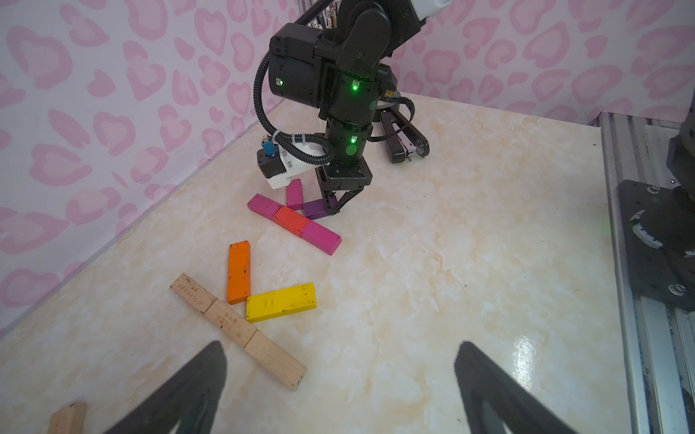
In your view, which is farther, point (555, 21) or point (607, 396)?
point (555, 21)

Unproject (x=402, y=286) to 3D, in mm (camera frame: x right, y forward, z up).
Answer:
(85, 332, -92)

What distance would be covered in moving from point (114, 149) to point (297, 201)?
32.4 centimetres

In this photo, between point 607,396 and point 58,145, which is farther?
point 58,145

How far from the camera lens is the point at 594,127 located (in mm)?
491

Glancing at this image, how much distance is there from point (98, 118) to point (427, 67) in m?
0.69

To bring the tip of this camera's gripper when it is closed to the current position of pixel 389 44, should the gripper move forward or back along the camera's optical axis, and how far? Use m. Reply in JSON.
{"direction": "forward", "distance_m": 0.116}

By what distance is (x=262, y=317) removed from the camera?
0.32 meters

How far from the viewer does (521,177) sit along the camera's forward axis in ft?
1.41

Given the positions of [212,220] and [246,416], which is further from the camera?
[212,220]

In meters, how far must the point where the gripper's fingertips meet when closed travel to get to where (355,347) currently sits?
0.22

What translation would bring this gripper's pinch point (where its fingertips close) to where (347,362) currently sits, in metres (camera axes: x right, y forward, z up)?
(0.009, 0.190, -0.111)

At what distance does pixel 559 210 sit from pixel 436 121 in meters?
0.29

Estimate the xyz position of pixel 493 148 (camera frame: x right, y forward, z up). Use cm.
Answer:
(30.2, 47.9, 12.4)

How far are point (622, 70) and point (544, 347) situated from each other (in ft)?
1.77

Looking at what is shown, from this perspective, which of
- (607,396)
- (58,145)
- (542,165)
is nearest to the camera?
(607,396)

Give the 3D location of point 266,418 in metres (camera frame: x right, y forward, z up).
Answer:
(-0.079, 0.261, -0.204)

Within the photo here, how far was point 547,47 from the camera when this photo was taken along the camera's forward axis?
0.50 metres

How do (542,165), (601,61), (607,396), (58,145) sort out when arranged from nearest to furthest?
(607,396) < (58,145) < (542,165) < (601,61)

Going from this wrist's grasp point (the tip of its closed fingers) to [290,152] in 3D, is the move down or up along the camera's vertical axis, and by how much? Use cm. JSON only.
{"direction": "up", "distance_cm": 11.9}

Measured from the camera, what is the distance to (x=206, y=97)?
0.52 m

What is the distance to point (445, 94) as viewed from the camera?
2.107 feet

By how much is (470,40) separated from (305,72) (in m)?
0.50

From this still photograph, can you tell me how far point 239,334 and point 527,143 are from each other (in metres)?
0.59

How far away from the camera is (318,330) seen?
0.31 metres

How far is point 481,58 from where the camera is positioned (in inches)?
21.99

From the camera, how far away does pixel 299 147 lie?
1.016 ft
